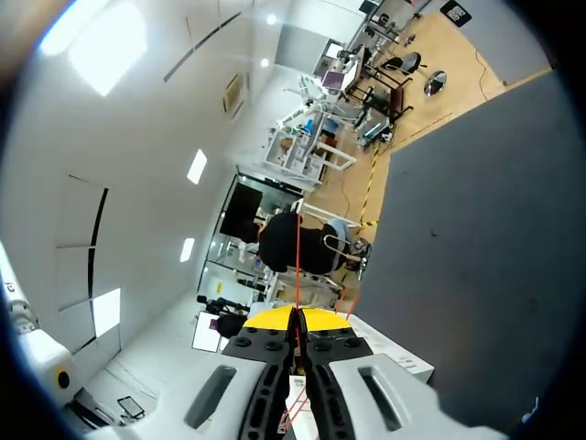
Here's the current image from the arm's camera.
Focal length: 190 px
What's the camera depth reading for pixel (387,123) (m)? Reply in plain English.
The camera is 1.94 m from pixel (387,123).

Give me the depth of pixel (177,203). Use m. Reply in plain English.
The depth is 3.02 m.

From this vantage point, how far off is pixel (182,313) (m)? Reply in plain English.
The depth is 3.76 m.

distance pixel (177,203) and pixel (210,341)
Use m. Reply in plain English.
Best guess: 2.40 m.

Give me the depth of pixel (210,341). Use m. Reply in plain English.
Looks like 2.03 m.

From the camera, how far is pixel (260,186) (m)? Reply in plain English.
Estimated at 5.87 m.

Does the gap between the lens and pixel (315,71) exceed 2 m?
yes

